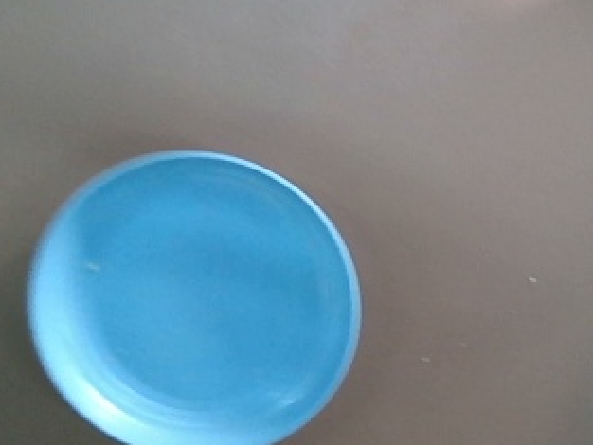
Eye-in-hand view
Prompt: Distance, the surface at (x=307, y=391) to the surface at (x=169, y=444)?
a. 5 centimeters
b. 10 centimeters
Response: b. 10 centimeters

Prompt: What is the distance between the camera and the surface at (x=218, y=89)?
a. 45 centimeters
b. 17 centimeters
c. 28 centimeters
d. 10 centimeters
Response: a. 45 centimeters

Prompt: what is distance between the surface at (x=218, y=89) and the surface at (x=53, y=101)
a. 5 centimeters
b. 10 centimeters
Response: b. 10 centimeters

